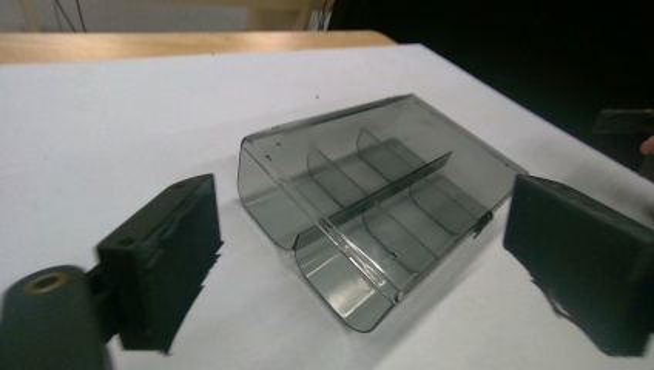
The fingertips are 9.2 centimeters off the work surface.
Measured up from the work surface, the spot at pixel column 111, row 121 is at 0.0 centimeters.
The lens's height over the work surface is 16.7 centimeters.
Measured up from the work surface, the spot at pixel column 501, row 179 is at 3.4 centimeters.
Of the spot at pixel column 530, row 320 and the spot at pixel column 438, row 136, the spot at pixel column 530, row 320 is lower.
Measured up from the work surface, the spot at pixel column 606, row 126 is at 6.0 centimeters.
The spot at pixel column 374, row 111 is 4.3 centimeters above the work surface.
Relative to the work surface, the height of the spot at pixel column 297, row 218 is 3.6 centimeters.
